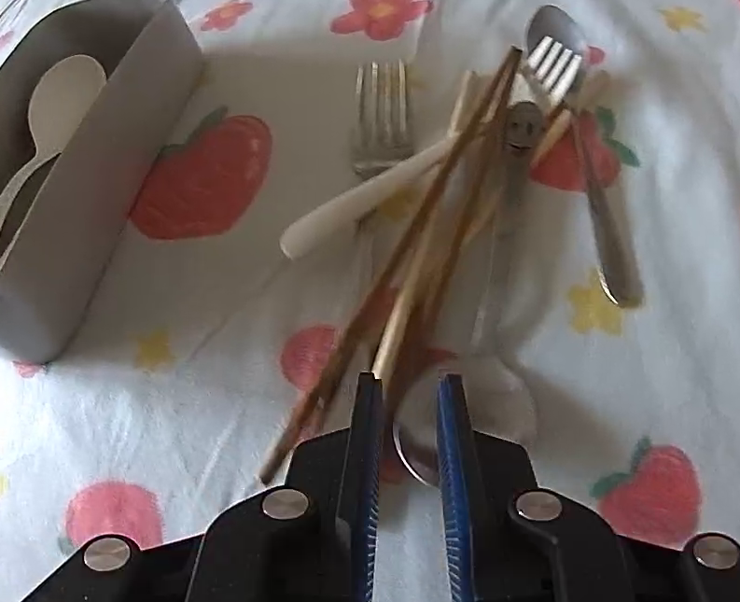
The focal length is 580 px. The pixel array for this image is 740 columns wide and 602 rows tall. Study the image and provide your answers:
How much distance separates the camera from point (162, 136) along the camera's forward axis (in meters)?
0.278

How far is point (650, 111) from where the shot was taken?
222mm

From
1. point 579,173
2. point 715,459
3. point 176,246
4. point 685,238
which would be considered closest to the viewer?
point 715,459

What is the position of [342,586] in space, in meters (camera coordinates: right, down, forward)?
(-0.004, 0.039, 0.072)

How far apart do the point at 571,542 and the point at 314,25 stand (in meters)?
0.304

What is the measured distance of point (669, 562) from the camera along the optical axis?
72 mm

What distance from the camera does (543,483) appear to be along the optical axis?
0.548ft

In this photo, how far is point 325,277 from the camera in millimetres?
219

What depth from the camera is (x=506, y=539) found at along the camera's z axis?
7.8 cm

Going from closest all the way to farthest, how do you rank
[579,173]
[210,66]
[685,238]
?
[685,238] < [579,173] < [210,66]

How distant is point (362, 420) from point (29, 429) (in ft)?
0.624

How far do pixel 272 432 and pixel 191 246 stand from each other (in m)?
0.095

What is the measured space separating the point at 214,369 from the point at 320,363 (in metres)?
0.042

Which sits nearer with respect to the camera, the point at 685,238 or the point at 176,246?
the point at 685,238

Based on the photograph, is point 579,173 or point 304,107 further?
point 304,107

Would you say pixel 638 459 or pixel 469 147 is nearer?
pixel 638 459

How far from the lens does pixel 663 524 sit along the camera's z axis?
151 millimetres

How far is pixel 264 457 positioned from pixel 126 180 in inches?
6.00

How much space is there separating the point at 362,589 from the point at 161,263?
0.201 m

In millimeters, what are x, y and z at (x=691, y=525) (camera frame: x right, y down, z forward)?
(97, 72, 148)

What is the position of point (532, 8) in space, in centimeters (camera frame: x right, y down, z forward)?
(8.6, -15.5, 27.0)

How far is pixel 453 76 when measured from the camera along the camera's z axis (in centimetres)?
25.7

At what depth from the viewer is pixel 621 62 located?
239 mm
